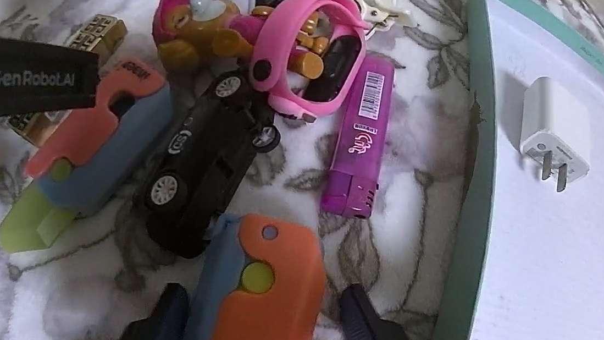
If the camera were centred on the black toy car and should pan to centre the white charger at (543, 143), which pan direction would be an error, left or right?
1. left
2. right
1. left
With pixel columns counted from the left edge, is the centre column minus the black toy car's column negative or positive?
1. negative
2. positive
2. positive
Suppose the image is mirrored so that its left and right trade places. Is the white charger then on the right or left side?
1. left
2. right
1. left
